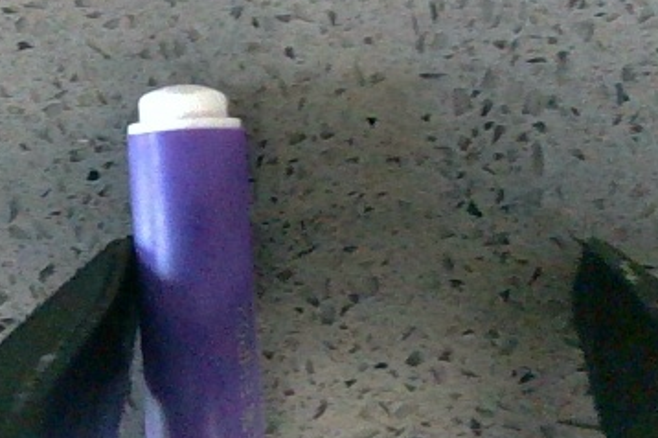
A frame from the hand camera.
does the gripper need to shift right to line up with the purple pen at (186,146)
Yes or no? No
